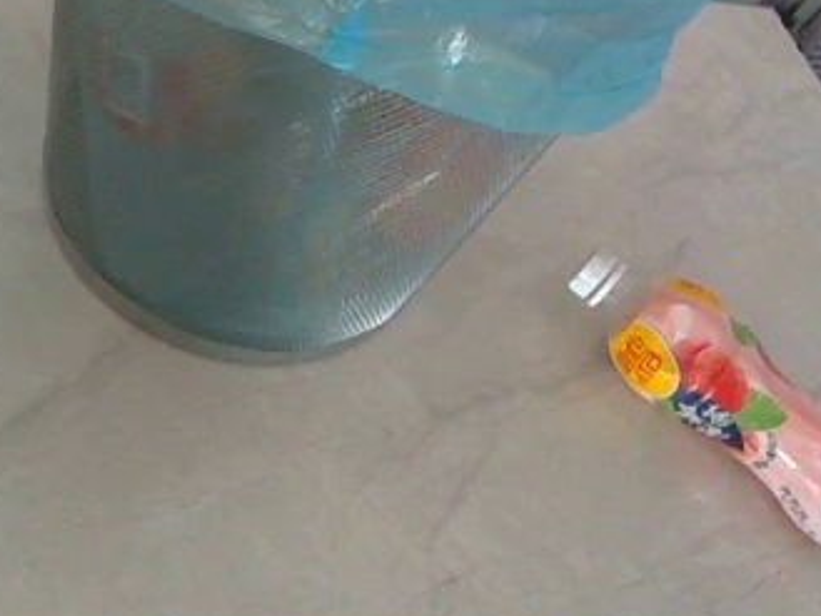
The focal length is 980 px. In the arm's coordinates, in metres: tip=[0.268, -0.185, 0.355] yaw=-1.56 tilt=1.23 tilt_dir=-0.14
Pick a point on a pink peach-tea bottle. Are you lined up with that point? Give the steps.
Pink peach-tea bottle: at (680, 347)
Going straight down, the gripper lands: below the image
Error right in the image ≈ 0.267 m
Error up in the image ≈ 0.246 m
Image right, in the arm's axes = (cos(yaw), sin(yaw)) = (cos(-1.56), sin(-1.56)) = (0.011, -1.000)
Image up, in the arm's axes = (-sin(yaw), cos(yaw)) = (1.000, 0.011)
Move = error right × image right + error up × image up = 0.267 × (0.011, -1.000) + 0.246 × (1.000, 0.011) = (0.249, -0.264) m
Target = tip + move = (0.268, -0.185) + (0.249, -0.264) = (0.517, -0.449) m
Length of the move = √(0.249² + (-0.264)²) = 0.363 m
Lined up (within 0.02 m)? 0.363 ≥ 0.02, so no
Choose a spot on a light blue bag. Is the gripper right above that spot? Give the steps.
Light blue bag: at (517, 28)
Going straight down, the gripper lands: below the image
Error right in the image ≈ 0.059 m
Error up in the image ≈ 0.177 m
Image right, in the arm's axes = (cos(yaw), sin(yaw)) = (cos(-1.56), sin(-1.56)) = (0.011, -1.000)
Image up, in the arm's axes = (-sin(yaw), cos(yaw)) = (1.000, 0.011)
Move = error right × image right + error up × image up = 0.059 × (0.011, -1.000) + 0.177 × (1.000, 0.011) = (0.178, -0.057) m
Target = tip + move = (0.268, -0.185) + (0.178, -0.057) = (0.446, -0.242) m
Length of the move = √(0.178² + (-0.057)²) = 0.187 m
Lined up (within 0.02 m)? 0.187 ≥ 0.02, so no
